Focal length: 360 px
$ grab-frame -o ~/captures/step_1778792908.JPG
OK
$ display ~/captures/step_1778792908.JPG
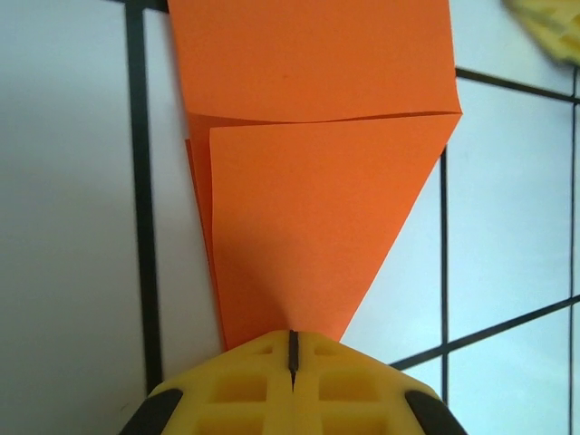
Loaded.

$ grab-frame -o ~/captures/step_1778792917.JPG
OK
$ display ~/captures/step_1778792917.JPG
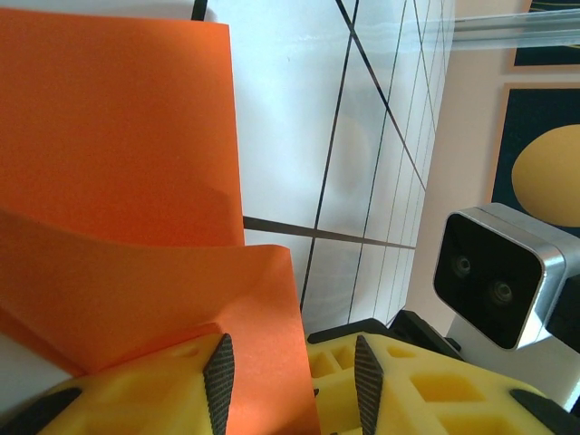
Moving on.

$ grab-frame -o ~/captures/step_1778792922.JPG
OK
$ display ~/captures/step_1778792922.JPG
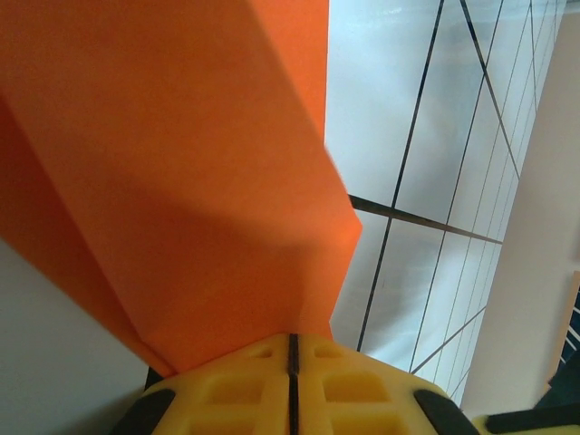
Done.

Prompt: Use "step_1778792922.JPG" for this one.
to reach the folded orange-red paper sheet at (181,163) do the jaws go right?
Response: No

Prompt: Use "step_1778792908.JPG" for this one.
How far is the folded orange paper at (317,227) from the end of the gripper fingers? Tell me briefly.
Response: Approximately 3.3 cm.

